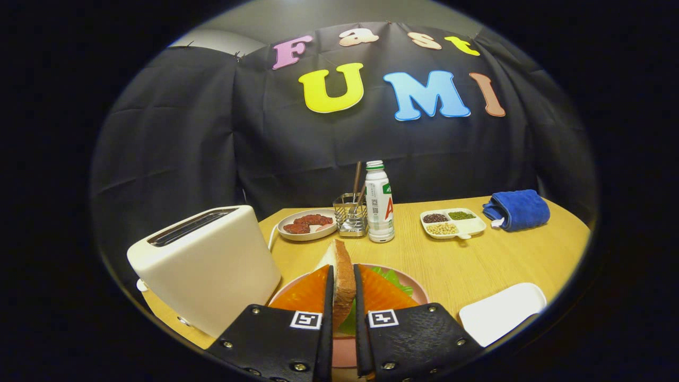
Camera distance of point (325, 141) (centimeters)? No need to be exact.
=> 69 cm
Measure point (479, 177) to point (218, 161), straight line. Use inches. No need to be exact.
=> 49 in
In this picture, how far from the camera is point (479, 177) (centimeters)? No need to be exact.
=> 58 cm
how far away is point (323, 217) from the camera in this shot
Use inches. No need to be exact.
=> 22 in
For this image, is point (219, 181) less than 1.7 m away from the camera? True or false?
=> true
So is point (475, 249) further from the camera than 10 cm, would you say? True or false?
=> true
